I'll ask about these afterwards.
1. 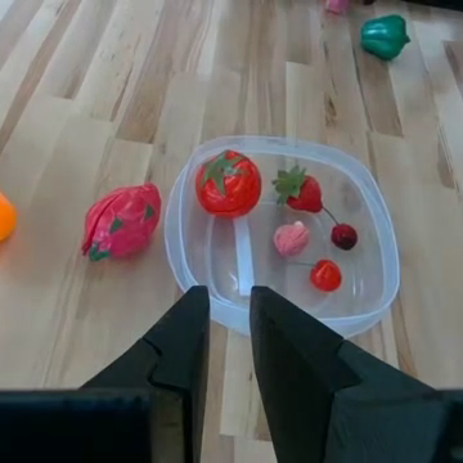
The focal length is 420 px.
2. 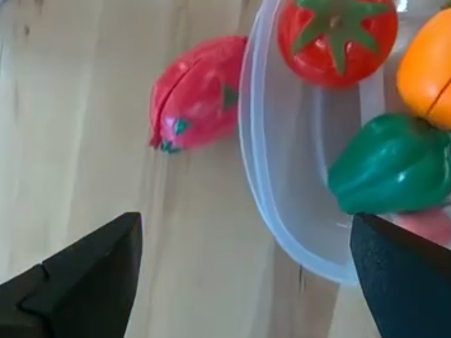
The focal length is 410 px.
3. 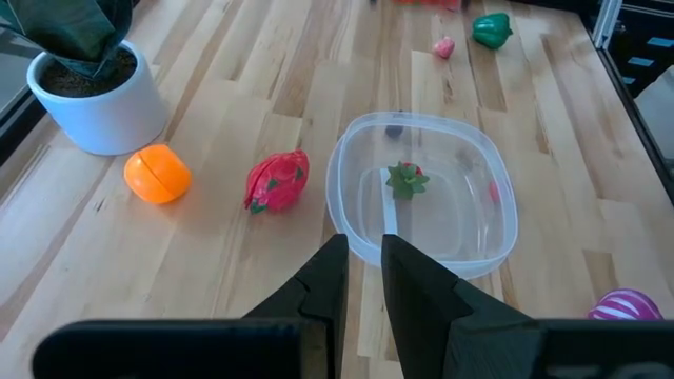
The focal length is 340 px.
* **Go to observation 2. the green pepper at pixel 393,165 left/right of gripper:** right
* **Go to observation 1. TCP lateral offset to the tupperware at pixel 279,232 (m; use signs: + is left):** -0.056
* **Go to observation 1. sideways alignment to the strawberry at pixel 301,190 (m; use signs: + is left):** -0.075
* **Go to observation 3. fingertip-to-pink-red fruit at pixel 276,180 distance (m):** 0.205
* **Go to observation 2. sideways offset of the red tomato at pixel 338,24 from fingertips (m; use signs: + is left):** -0.042
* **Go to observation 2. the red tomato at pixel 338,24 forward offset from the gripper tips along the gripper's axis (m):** 0.093
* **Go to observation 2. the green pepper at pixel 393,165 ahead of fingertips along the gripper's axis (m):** 0.074
